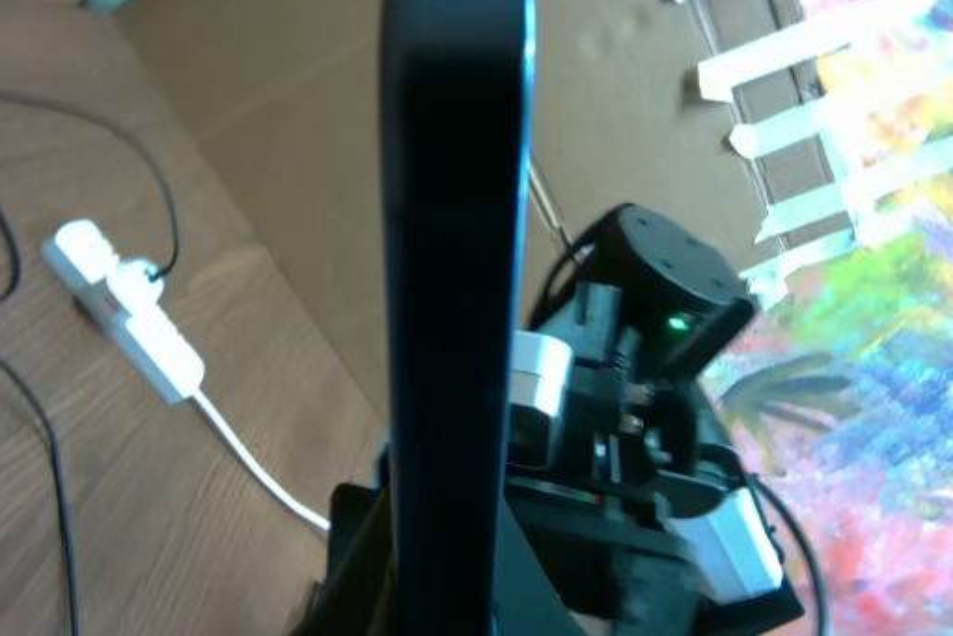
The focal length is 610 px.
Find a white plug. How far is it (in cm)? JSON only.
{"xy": [112, 284], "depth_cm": 57.6}
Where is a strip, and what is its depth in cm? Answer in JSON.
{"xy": [896, 4], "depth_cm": 84.1}
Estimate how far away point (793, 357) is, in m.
1.051
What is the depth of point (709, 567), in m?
0.398
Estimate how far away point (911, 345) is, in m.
1.031
